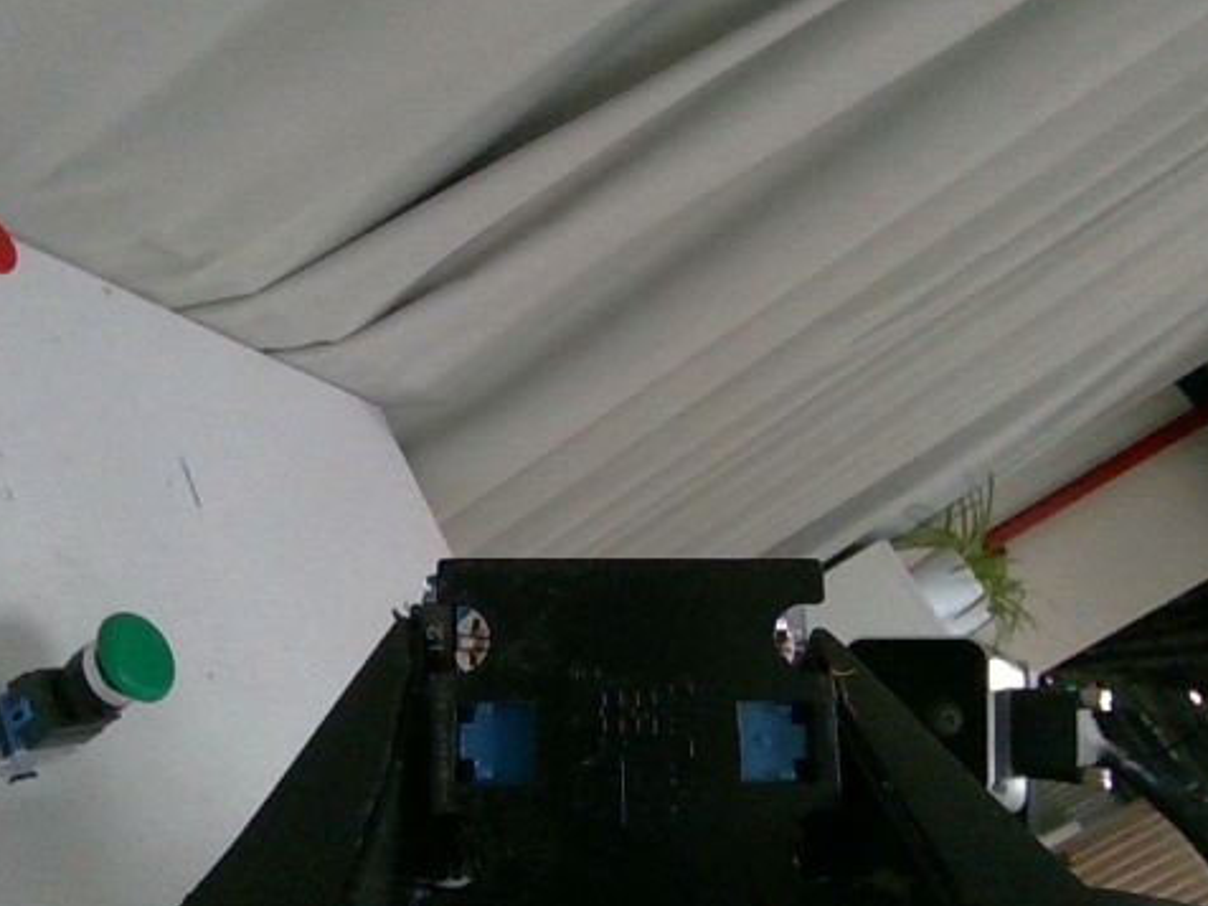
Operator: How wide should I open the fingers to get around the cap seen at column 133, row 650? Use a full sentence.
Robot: A grasp on the cap seen at column 133, row 650 requires a jaw opening of about 0.038 m.
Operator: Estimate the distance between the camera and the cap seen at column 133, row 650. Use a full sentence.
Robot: The distance between the lens and the cap seen at column 133, row 650 is 0.393 m.
